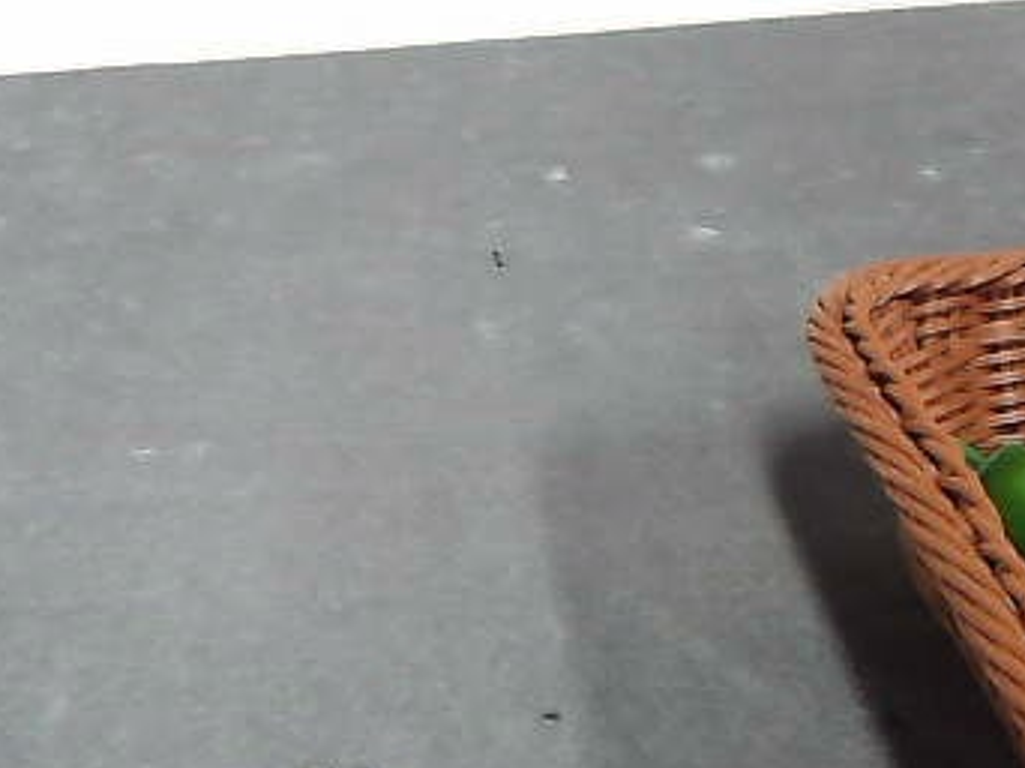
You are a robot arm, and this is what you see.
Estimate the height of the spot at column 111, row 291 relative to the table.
0.0 centimeters

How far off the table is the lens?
21.3 centimeters

